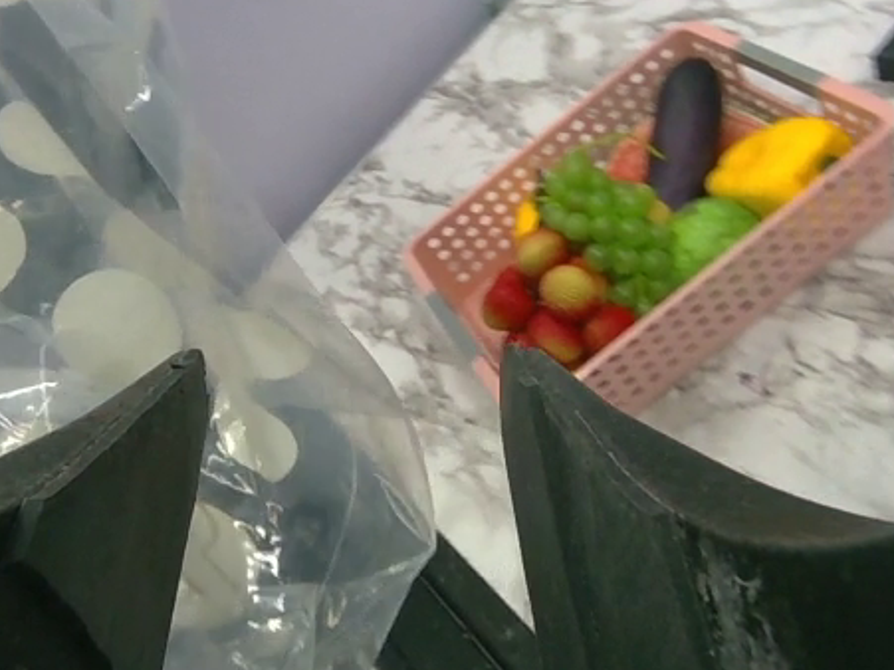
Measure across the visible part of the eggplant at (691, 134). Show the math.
Real span: about 4.5 cm
Endpoints: (653, 130), (719, 137)
Span in the image = sqrt((719 - 653)^2 + (137 - 130)^2) = 66 px
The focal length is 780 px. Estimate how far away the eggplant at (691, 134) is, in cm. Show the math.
Depth = focal length * real span / span in the image = 780 * 4.5 / 66 = 53.2 cm
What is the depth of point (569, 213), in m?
0.530
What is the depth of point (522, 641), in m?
0.480
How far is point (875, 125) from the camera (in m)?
0.463
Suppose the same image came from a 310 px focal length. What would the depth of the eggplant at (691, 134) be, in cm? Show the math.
Depth = focal length * real span / span in the image = 310 * 4.5 / 66 = 21.1 cm
